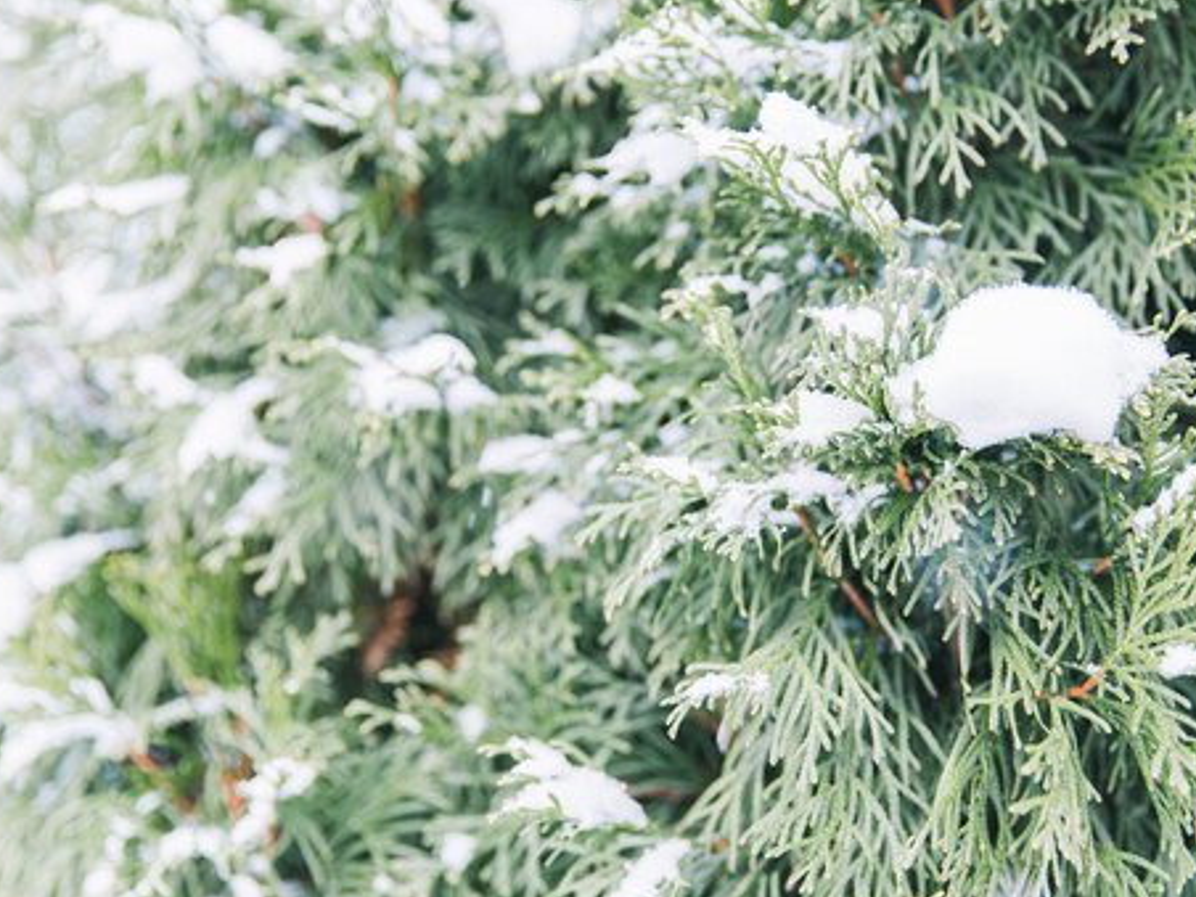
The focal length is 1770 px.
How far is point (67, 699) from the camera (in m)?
0.616
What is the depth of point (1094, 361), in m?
0.477
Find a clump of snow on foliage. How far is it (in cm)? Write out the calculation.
Location: (1027, 369)
Endpoints: (890, 382), (1168, 353)
Apparent span = √((1168 - 890)² + (382 - 353)²) = 280 px
Physical span ≈ 7.5 cm
Depth = focal length × physical span / apparent span = 1770 × 7.5 / 280 = 47.4 cm
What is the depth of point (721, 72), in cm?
54.3
